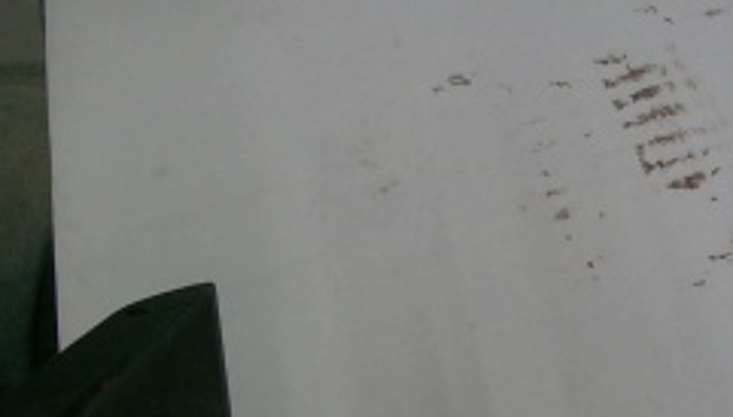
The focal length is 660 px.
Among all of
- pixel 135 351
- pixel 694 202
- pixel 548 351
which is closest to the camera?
pixel 135 351

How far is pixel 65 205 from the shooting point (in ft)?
0.87

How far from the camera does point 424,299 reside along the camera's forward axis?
23.5 centimetres

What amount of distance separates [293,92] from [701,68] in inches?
6.90

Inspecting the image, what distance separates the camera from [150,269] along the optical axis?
0.821 ft

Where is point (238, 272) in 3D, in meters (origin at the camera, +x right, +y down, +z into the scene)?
(-0.045, 0.023, 0.246)

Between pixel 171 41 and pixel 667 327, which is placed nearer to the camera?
pixel 667 327

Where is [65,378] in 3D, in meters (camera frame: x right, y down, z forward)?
(-0.031, 0.018, 0.073)

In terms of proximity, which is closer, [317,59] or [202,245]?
[202,245]

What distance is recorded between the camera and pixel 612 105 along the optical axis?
270mm

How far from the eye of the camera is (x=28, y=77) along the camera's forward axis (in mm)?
453

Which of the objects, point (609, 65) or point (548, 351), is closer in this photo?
point (548, 351)

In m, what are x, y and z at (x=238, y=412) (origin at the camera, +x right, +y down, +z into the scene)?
(-0.041, 0.067, 0.221)

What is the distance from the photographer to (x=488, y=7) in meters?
0.30

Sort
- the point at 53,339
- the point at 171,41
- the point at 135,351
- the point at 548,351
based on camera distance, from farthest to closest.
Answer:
the point at 53,339 > the point at 171,41 > the point at 548,351 > the point at 135,351

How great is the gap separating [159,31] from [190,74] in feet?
0.09

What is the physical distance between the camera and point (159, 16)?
0.31 m

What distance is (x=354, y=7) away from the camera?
306 mm

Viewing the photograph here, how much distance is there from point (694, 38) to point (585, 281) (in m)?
0.13

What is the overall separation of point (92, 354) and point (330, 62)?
0.744 ft

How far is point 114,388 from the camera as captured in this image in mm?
71

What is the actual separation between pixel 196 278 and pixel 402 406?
0.09m

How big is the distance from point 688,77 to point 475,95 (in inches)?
3.69
